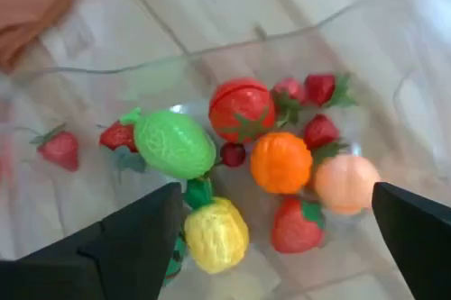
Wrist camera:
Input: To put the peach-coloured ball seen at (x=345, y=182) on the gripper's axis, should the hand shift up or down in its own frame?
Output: down
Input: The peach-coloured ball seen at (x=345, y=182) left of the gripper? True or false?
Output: false
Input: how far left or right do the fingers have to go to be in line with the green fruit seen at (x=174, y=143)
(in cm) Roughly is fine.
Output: left by 8cm
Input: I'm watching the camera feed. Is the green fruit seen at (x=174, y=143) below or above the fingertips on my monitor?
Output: above
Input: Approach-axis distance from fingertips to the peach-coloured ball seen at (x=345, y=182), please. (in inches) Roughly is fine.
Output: approximately 4in
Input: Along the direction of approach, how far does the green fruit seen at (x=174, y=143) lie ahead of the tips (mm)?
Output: approximately 122mm
